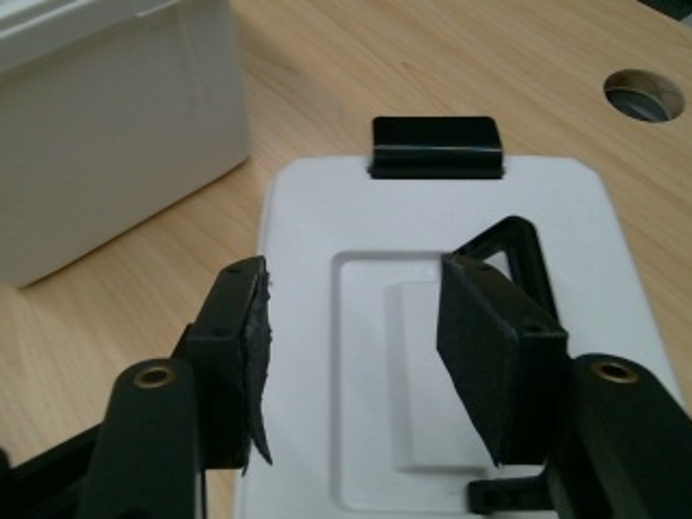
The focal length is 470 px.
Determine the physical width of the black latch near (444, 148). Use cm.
3.2 cm.
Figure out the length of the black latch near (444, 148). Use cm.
6.0 cm.
